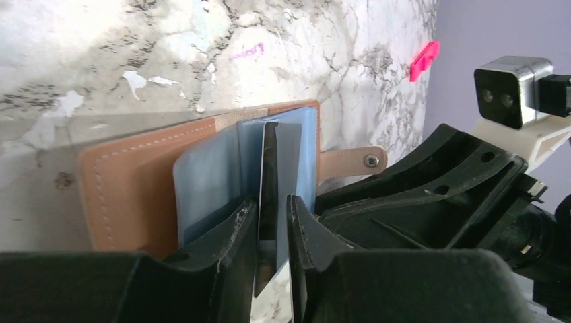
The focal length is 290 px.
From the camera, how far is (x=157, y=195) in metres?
0.107

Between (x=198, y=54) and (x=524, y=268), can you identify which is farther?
(x=524, y=268)

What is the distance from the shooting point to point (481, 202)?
0.176 metres

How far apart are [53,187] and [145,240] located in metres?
0.034

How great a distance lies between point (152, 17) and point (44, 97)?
0.044m

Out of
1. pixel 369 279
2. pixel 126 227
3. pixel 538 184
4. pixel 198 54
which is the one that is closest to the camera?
pixel 369 279

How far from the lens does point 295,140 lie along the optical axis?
0.167m

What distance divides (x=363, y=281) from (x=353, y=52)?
0.807 ft

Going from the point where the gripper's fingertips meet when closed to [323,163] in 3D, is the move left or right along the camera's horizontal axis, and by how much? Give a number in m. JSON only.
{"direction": "right", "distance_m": 0.033}

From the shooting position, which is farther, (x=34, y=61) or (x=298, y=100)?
(x=298, y=100)

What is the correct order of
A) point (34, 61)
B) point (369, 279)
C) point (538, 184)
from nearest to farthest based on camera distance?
point (369, 279)
point (34, 61)
point (538, 184)

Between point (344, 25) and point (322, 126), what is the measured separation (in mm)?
82

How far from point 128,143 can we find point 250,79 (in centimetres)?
7.1

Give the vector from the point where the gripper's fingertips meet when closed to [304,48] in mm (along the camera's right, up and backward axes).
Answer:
(17, 92, -34)

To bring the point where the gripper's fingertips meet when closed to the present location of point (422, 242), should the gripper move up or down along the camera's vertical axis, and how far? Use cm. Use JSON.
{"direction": "down", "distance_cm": 3.3}

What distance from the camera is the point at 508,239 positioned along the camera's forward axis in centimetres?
19.8

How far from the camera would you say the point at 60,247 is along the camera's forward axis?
87 mm

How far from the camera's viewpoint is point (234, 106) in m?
0.140

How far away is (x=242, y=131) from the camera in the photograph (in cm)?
14.2

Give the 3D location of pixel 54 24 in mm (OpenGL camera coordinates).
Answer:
(-63, 38, -78)

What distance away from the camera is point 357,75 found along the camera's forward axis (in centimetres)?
26.5

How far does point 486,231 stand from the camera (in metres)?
0.184

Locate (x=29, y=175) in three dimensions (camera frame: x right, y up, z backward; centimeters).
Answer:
(-7.1, -0.3, -7.9)

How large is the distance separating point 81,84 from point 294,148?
0.104 meters

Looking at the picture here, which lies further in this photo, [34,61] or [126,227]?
[126,227]

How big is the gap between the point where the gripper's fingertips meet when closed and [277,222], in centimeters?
1.1

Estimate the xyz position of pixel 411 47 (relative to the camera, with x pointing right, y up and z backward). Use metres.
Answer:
(0.182, 0.173, -0.427)
